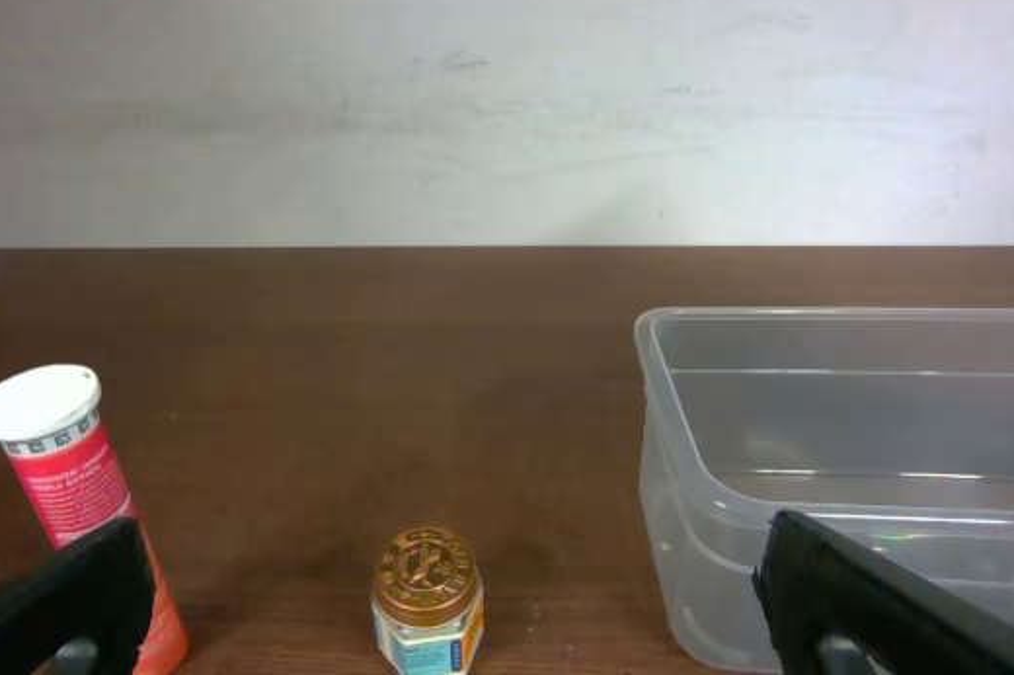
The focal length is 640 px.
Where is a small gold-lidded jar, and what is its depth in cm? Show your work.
Position in the image: (428, 580)
Edge pixels: (373, 601), (482, 601)
Apparent span = 482 - 373 = 109 px
True span: about 4.2 cm
Distance = focal length * true span / apparent span = 640 * 4.2 / 109 = 24.7 cm
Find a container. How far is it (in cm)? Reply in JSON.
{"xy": [886, 420], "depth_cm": 31.5}
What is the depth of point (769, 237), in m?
0.621
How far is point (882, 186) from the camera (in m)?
0.587
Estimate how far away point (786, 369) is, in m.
0.303
